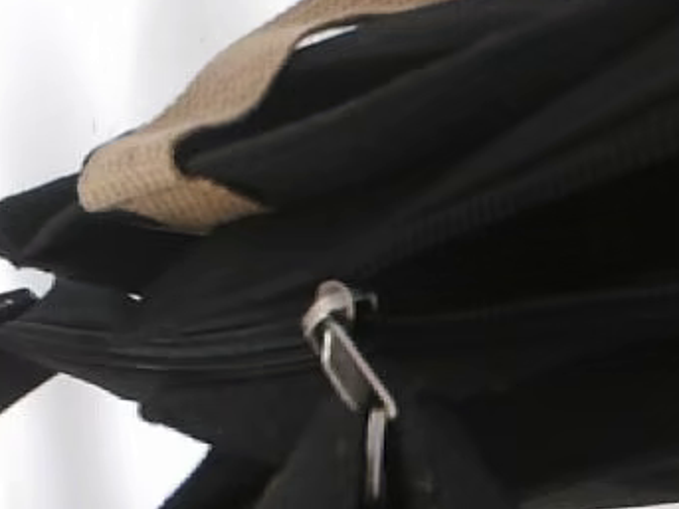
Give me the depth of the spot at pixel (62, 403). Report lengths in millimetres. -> 528 millimetres
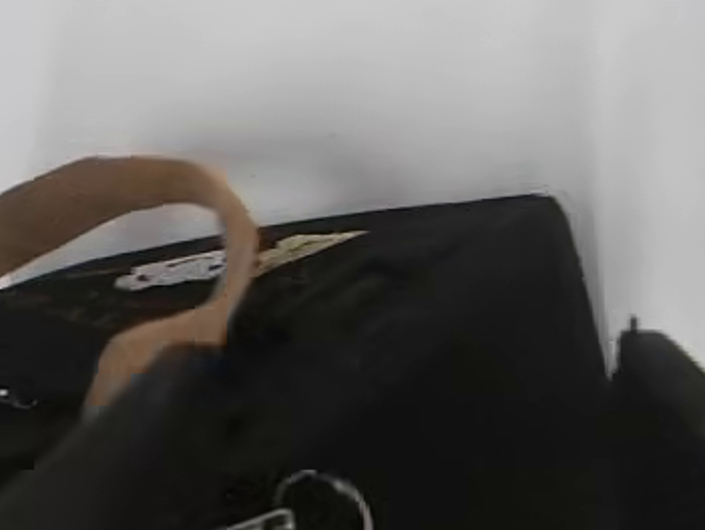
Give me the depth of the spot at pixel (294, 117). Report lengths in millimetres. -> 387 millimetres
